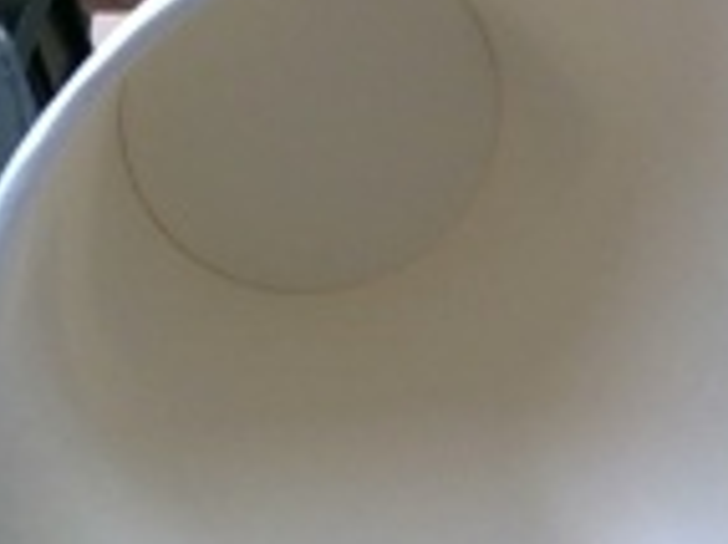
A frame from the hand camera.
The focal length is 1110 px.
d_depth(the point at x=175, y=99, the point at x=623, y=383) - 2.4 cm
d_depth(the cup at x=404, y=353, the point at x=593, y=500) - 3.1 cm
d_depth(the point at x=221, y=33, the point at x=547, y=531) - 2.3 cm
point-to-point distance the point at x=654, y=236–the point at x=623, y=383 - 1.4 cm
